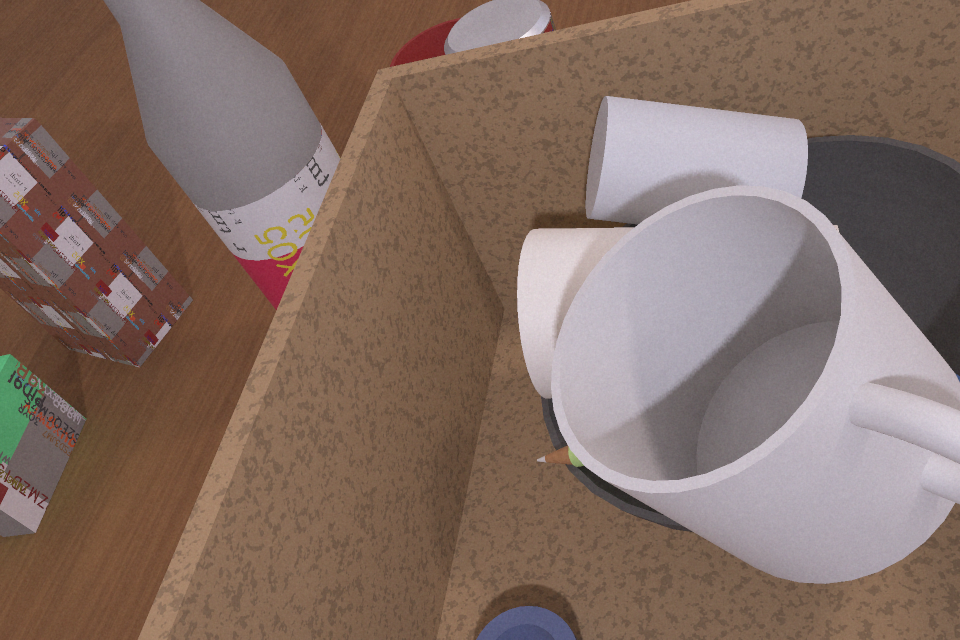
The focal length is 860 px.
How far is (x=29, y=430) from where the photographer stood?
0.545 m

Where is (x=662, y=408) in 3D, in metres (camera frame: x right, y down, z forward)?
(0.058, 0.028, 0.272)

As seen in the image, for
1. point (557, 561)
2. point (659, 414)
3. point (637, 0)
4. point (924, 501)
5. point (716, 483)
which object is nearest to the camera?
point (716, 483)

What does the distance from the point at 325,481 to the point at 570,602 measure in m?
0.134

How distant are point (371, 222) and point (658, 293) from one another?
0.155 meters

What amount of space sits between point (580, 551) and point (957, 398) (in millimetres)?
208

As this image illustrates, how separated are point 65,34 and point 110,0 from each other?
0.902m

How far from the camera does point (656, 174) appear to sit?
1.075ft

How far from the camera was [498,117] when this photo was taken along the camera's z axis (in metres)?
0.410

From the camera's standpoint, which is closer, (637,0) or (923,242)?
(923,242)

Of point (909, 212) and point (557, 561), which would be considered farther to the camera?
point (557, 561)

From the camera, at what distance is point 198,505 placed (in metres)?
0.268

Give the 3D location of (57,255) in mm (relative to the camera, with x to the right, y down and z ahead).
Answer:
(-269, -41, 546)

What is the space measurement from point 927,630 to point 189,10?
39.3cm

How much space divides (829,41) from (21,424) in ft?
1.650

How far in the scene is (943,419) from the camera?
17.1cm

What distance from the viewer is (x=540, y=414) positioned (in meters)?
0.458

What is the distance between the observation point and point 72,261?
1.823 ft

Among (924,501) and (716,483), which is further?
(924,501)

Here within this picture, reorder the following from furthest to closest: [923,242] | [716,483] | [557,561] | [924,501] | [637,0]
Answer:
[637,0] → [557,561] → [923,242] → [924,501] → [716,483]

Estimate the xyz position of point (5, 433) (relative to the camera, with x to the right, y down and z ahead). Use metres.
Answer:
(-0.291, 0.070, 0.527)

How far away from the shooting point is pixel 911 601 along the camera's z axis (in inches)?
13.24

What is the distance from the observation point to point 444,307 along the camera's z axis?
436 millimetres
